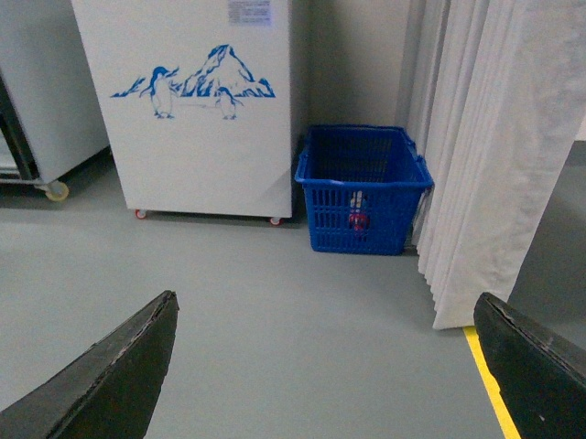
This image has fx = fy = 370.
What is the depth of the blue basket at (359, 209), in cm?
93.3
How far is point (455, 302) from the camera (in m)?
0.779
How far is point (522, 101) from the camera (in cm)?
56.3
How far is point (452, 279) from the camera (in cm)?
75.0
